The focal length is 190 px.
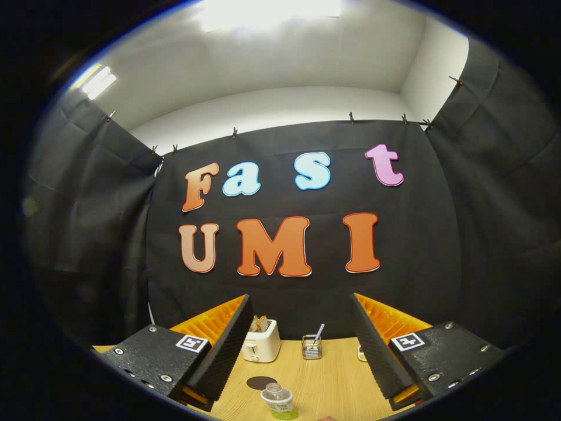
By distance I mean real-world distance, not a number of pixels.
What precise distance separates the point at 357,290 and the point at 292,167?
76.6 centimetres

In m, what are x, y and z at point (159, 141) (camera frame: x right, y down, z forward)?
(-1.588, -1.020, 1.964)

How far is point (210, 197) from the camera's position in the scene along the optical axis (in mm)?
1051

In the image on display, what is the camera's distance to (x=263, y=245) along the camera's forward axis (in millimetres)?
851

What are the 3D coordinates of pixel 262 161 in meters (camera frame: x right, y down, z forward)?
(-0.110, -0.320, 1.065)

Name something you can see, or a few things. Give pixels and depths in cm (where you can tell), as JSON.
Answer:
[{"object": "dark round coaster", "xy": [261, 383]}, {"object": "white toaster", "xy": [261, 341], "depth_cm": 50.0}, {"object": "small clear holder", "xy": [311, 345]}, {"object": "small clear bottle", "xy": [277, 401]}, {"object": "light wooden table", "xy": [332, 379]}]

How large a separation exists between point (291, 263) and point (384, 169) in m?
0.716

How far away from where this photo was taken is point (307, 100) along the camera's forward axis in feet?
5.676

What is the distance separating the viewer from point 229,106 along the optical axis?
1.917m

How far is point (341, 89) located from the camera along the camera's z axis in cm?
175.0

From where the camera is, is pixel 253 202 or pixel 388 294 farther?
pixel 253 202

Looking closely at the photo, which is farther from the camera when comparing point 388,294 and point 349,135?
point 349,135

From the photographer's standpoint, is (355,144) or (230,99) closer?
(355,144)

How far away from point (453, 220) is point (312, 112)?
5.274 ft

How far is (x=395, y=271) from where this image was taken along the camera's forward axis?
682 millimetres

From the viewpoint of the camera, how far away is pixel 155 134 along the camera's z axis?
2.092 metres

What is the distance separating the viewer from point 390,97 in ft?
5.270

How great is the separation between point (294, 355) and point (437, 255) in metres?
0.804
